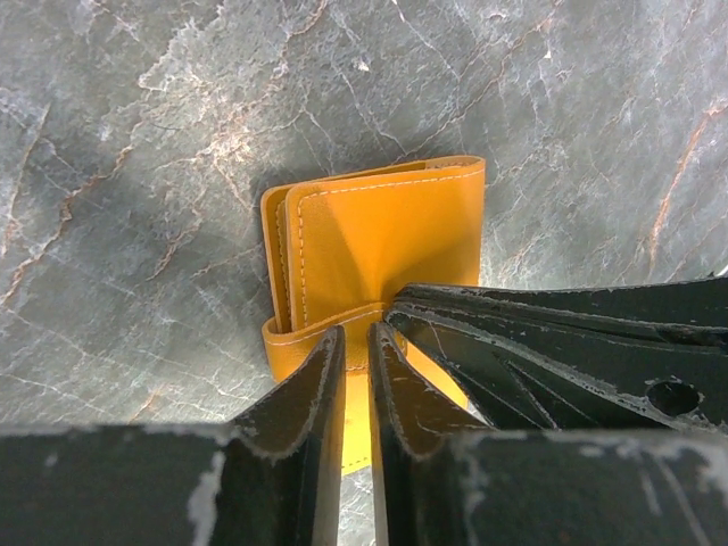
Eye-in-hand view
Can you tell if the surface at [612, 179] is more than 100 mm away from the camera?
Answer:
Yes.
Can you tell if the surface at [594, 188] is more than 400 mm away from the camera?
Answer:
No.
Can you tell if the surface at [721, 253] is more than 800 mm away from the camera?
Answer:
No.
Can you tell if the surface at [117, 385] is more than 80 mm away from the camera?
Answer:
Yes.
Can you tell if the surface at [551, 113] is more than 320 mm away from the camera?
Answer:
No.
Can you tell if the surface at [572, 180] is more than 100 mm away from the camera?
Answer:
Yes.
